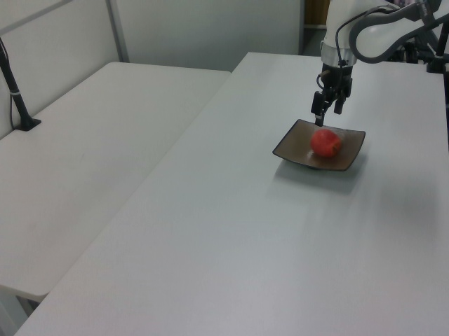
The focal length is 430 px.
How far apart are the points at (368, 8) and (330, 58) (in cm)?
14.0
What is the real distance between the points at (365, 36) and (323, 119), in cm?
28.4
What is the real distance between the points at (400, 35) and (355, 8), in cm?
14.1
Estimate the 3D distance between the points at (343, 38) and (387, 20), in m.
0.144
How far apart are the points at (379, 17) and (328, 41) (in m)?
0.160
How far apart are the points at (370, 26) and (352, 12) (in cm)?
9.9
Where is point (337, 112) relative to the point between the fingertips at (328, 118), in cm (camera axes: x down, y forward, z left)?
-2.0, 2.2, -3.1
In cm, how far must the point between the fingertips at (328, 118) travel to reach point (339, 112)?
4.4
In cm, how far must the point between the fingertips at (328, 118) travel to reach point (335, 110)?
4.4
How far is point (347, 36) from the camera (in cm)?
100.3
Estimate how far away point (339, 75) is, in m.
1.066
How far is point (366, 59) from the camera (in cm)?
92.5
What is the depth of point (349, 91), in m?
1.176
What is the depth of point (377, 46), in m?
0.893
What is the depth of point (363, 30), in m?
0.895
